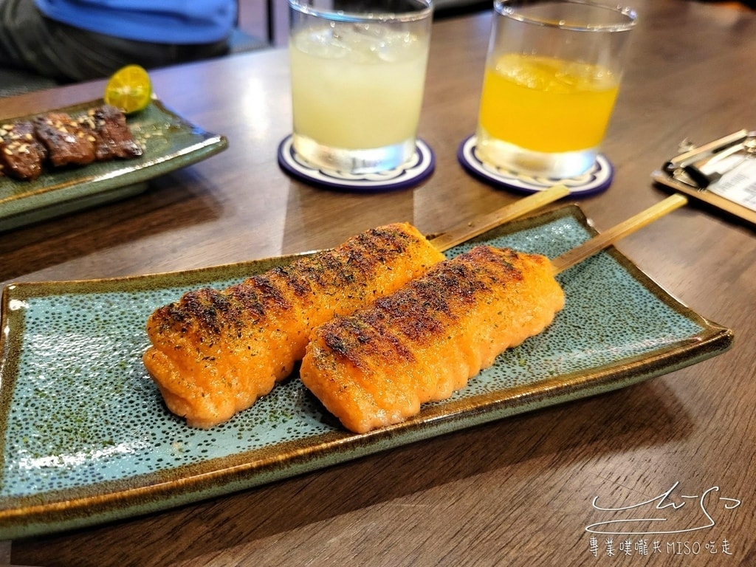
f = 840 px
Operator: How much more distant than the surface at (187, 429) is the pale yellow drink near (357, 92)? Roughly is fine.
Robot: 13 centimetres
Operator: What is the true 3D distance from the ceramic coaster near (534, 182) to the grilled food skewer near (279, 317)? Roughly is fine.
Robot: 20 centimetres
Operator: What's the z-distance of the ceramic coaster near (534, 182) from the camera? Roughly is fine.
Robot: 45 centimetres
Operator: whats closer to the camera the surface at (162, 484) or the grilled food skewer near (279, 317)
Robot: the surface at (162, 484)
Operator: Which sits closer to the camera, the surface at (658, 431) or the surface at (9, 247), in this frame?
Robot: the surface at (658, 431)
